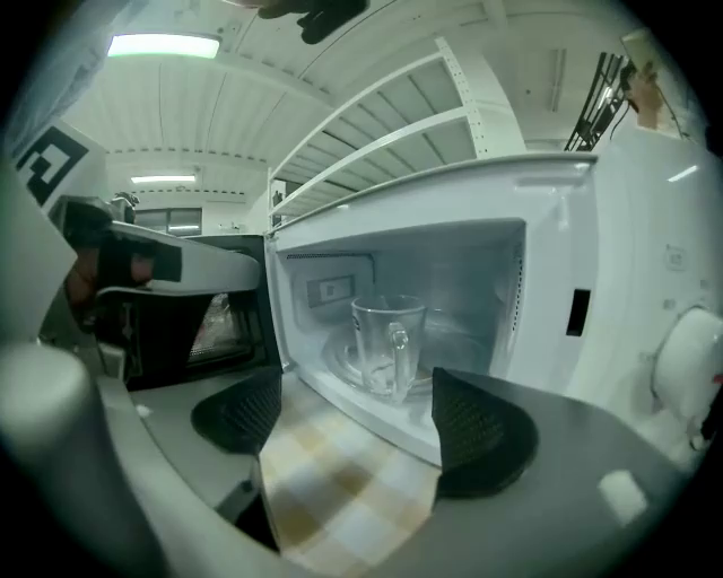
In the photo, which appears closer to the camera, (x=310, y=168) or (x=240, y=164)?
(x=310, y=168)

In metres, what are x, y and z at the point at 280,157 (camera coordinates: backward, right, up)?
(-2.400, -1.353, 2.228)

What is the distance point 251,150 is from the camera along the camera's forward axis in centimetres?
210.9

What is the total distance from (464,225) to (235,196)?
5.32m

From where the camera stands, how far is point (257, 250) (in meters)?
0.23

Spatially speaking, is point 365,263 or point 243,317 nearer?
point 243,317

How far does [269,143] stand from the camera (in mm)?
2052

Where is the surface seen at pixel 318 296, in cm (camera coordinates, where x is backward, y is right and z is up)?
(-33.8, -8.2, -2.2)

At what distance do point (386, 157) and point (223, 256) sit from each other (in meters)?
1.02

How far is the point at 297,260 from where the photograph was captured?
0.27 metres

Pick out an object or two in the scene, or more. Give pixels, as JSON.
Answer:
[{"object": "white microwave", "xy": [565, 261]}, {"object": "clear glass cup", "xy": [384, 340]}]

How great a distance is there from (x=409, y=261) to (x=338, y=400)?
305 millimetres

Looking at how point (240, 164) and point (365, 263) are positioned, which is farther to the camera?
point (240, 164)

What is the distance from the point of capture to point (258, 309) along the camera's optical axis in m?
0.24

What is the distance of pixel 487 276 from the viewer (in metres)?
0.27

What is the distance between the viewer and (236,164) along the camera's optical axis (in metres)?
2.19

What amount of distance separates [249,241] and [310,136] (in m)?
1.33

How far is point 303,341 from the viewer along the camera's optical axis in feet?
0.94
